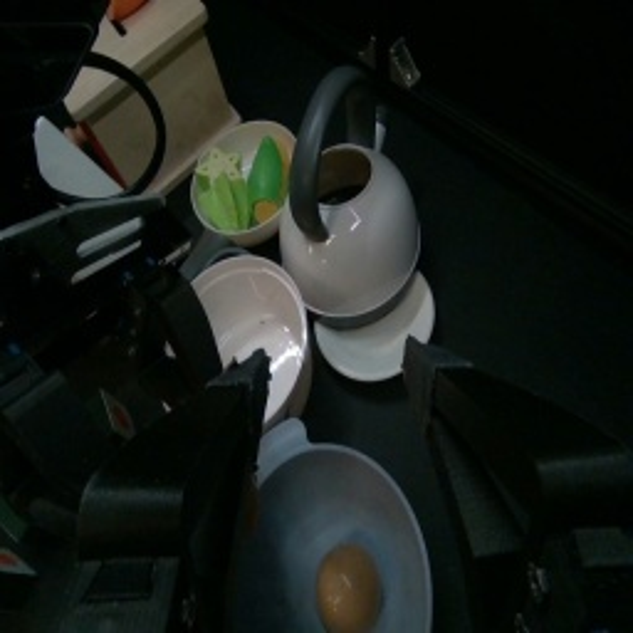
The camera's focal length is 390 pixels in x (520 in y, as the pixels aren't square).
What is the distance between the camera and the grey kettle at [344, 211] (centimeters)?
30.9 centimeters.
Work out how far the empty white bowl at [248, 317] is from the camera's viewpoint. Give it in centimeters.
37.0 centimeters.
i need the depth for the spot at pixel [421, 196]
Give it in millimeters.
406 millimeters.
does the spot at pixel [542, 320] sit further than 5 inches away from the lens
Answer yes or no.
Yes.
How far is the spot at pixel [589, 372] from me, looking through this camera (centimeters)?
29.6 centimeters.
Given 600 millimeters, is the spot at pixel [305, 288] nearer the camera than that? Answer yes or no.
Yes.
